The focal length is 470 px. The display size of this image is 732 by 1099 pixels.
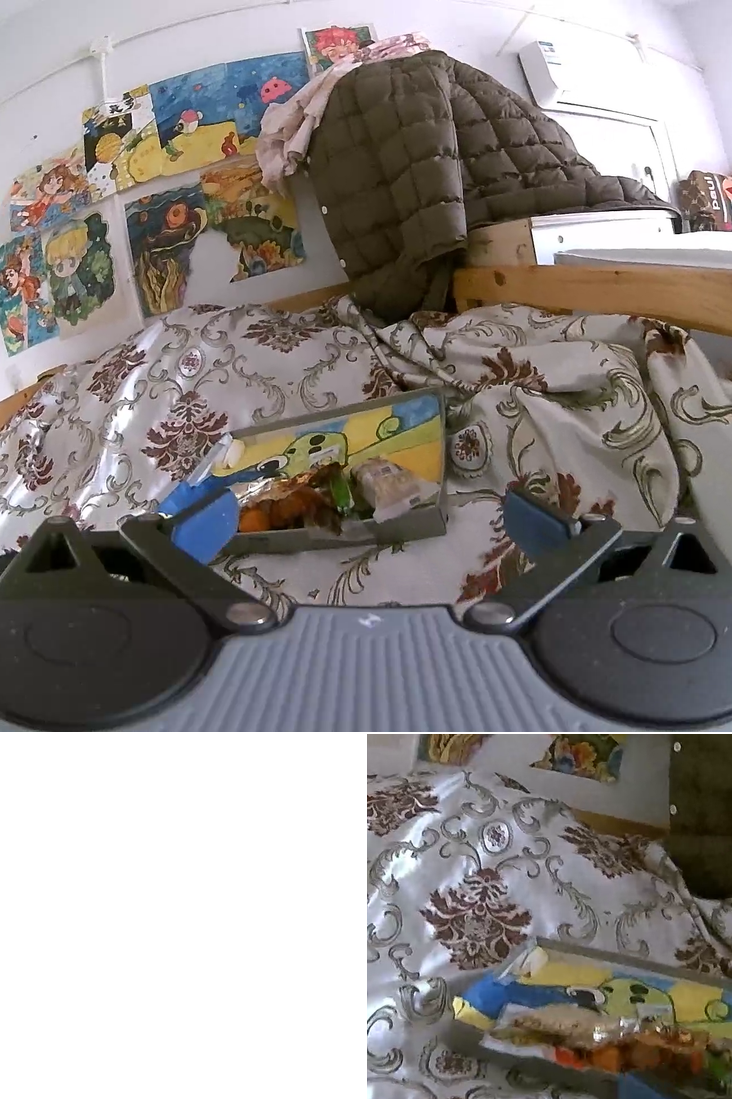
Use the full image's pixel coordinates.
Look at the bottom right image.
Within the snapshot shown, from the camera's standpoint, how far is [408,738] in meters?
1.12

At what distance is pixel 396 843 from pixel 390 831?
0.166 ft

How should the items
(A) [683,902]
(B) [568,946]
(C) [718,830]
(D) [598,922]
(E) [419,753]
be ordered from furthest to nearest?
(E) [419,753] > (C) [718,830] > (A) [683,902] > (D) [598,922] > (B) [568,946]

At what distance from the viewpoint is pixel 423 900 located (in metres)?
0.65

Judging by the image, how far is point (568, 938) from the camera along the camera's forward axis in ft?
2.31

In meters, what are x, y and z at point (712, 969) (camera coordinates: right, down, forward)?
(0.243, 0.074, 0.668)

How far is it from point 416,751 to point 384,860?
0.61 metres

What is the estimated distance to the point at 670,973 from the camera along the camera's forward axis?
63.0 cm

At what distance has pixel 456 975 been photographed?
56.5cm

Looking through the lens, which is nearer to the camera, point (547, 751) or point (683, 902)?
point (683, 902)

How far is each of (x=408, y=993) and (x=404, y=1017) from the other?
0.094ft

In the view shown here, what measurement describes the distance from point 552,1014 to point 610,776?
0.93 metres

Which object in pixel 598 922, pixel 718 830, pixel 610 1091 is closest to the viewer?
pixel 610 1091

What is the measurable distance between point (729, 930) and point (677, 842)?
31.3cm

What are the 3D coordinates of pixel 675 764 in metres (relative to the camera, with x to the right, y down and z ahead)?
(0.288, -0.338, 0.986)

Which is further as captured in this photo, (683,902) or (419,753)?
(419,753)

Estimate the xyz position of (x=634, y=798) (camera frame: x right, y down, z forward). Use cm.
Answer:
(24.1, -32.3, 126.4)

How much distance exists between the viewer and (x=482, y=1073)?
1.374 feet

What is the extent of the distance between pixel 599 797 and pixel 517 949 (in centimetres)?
75.2

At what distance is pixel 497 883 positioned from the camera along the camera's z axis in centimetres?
72.7

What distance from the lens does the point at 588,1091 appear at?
397mm

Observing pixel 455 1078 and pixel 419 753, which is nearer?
pixel 455 1078

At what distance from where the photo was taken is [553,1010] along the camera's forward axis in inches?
18.01
